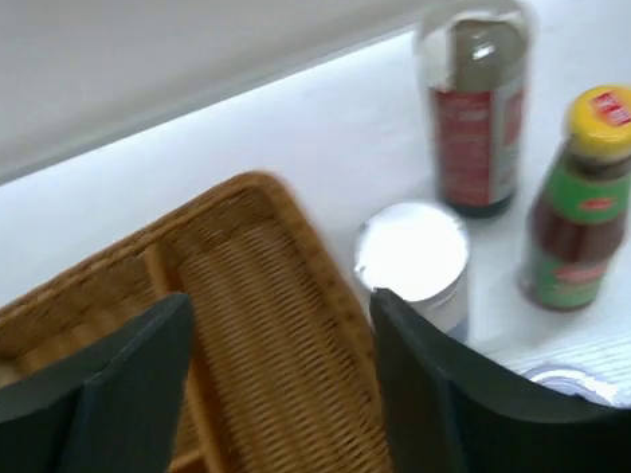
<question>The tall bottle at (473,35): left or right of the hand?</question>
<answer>Right, judging by the image.</answer>
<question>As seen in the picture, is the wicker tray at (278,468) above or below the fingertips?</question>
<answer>The wicker tray at (278,468) appears below the fingertips in the picture.</answer>
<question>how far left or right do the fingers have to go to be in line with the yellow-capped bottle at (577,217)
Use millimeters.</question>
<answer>147 mm right.</answer>
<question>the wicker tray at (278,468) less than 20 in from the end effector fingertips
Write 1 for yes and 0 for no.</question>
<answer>1</answer>
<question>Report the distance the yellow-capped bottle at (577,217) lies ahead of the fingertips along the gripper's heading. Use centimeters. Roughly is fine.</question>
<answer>Something like 10 cm.</answer>
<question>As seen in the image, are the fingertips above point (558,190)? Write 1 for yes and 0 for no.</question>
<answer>0.</answer>
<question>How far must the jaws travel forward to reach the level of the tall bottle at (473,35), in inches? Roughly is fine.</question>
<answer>It's 7 in.</answer>
